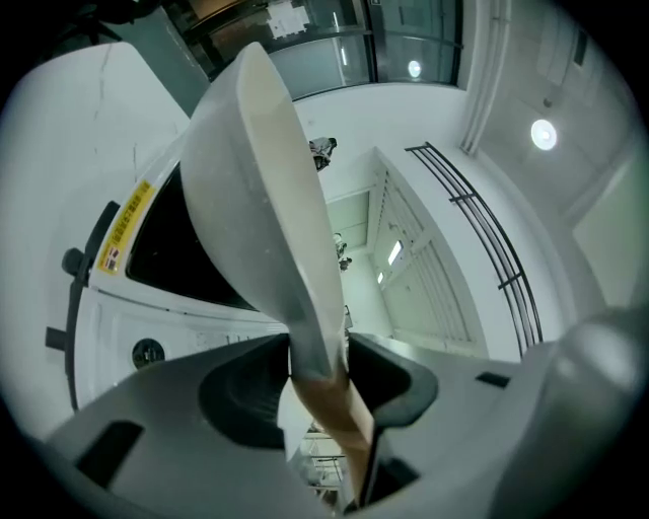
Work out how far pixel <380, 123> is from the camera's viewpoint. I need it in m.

approx. 2.114 meters

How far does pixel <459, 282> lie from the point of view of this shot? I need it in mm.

approx. 1557 millimeters

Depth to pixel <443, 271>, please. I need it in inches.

approx. 83.5 inches

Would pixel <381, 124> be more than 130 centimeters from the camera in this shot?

yes

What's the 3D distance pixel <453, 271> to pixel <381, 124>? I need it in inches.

approx. 107.1 inches

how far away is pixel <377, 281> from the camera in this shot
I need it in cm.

approx. 586.9 centimeters

